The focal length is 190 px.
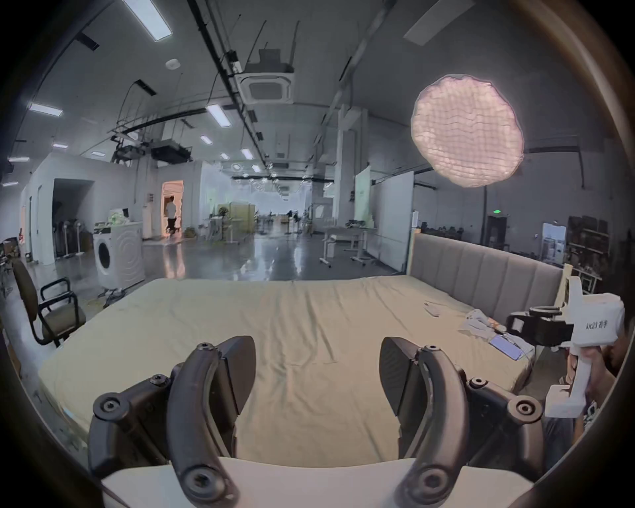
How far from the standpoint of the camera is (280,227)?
706.7 centimetres

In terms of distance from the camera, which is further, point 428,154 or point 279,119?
point 279,119

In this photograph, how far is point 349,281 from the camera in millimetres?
1287

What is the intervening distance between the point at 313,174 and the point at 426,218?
587.9cm

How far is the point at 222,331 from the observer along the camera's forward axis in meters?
0.613

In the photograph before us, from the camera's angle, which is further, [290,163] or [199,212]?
[290,163]

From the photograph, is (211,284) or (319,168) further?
(319,168)

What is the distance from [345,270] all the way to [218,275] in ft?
7.051

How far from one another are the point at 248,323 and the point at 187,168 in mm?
7479

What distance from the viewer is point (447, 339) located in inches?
23.51

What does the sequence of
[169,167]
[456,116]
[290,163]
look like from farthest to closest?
[290,163], [169,167], [456,116]

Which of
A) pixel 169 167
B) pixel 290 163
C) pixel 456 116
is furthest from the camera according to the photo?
pixel 290 163

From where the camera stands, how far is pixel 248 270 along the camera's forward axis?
3161 millimetres

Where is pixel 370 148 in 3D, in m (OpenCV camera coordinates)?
(2.090, -4.265, 6.575)

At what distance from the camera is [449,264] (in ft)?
3.341

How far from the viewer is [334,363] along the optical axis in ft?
1.704

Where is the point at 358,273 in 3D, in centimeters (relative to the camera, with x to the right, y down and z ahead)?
(69.4, 31.5, 315.0)

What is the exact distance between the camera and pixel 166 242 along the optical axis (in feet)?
16.015

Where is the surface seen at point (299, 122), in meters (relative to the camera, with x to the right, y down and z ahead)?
(-0.702, -5.156, 6.168)

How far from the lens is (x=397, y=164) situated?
7243 millimetres

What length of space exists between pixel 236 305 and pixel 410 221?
287.6cm

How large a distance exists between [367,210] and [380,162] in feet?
14.395

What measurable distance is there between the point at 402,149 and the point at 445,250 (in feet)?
26.285
